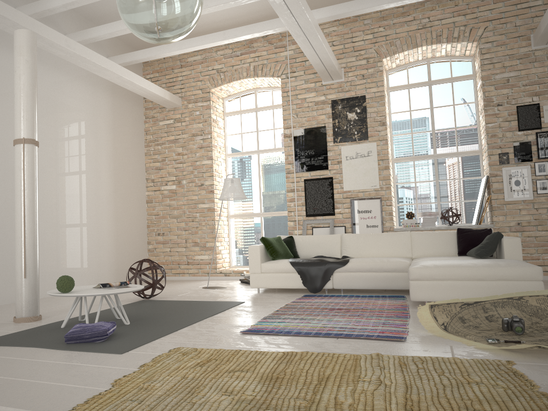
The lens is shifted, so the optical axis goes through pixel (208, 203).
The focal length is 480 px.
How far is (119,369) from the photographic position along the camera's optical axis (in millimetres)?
2939

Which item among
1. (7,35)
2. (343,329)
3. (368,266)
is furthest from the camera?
(7,35)

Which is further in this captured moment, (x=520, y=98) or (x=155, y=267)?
(x=520, y=98)

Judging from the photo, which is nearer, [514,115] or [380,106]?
[514,115]

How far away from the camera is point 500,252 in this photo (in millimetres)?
5739

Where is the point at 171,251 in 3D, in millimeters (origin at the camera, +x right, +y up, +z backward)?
(-741, -984, -9633)

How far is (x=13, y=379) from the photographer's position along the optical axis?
2.83 metres

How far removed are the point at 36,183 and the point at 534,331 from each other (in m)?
4.68

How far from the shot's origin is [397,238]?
262 inches

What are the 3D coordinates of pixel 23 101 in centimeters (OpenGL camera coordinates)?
(-196, 108, -507)

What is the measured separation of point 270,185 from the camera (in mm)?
9553

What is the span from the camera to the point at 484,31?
7507 millimetres

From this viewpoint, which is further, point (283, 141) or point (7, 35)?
point (283, 141)

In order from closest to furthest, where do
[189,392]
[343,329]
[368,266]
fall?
1. [189,392]
2. [343,329]
3. [368,266]

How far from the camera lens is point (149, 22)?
2.60m

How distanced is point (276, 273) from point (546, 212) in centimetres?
417

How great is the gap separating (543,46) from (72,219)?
7746 millimetres

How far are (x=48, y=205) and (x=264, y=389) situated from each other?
225 inches

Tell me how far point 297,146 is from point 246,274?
2.52 metres

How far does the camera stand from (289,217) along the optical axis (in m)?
8.64

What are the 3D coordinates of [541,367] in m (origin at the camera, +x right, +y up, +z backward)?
(1.85, -0.91, -2.65)

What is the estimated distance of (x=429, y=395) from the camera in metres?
2.25

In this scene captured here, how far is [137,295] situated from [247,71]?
4.96 meters
